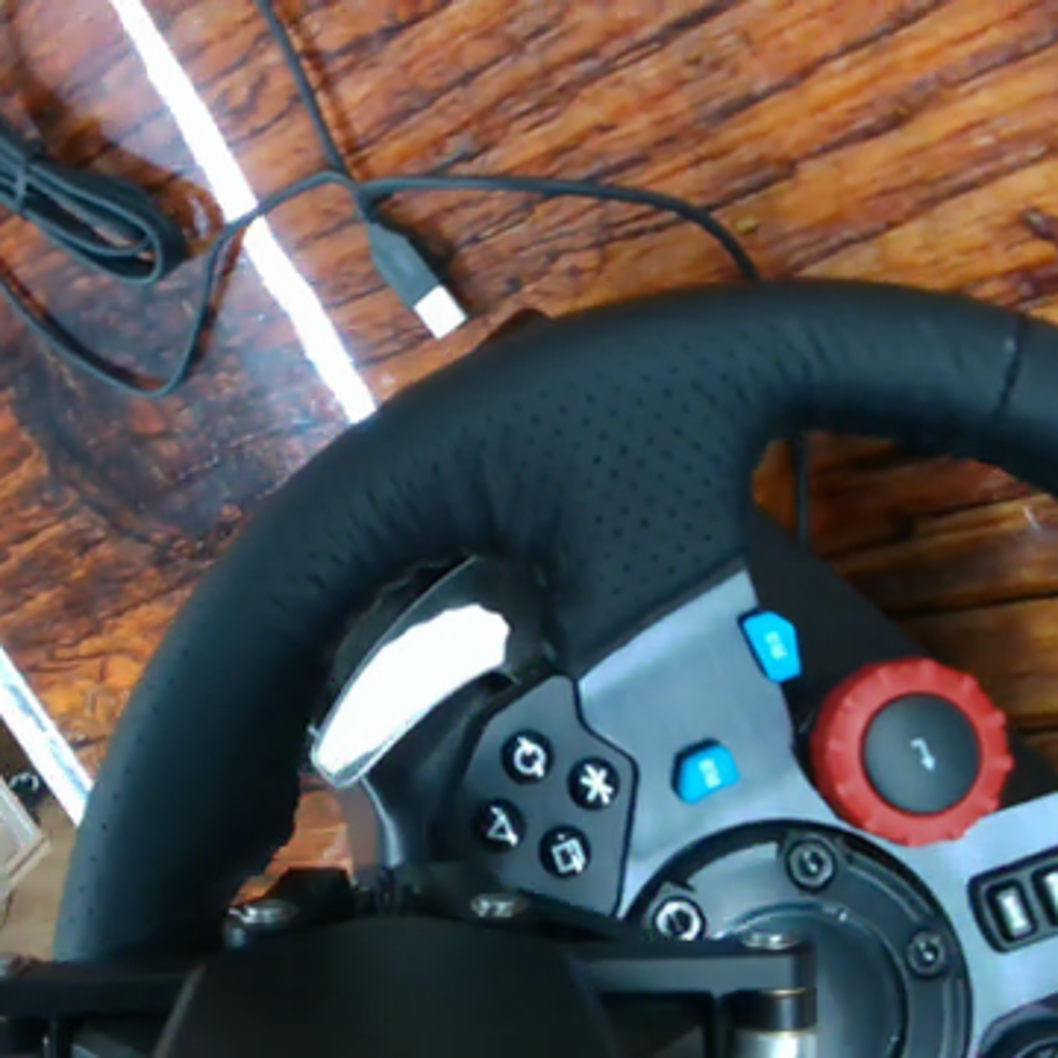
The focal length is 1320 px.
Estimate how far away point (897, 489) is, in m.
0.370
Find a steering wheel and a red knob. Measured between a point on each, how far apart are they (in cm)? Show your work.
Steering wheel: pixel (562, 459), depth ~ 24.7 cm
Red knob: pixel (915, 762), depth ~ 24.3 cm
Gap in the image plane ~ 8.4 cm
Depth gap = 24.7 - 24.3 = 0.4 cm
Straight-line distance = sqrt(gap in the image plane**2 + depth gap**2) = sqrt(8.4**2 + 0.4**2) = 8.4 cm
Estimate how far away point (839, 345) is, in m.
0.243
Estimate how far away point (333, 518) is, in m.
0.242
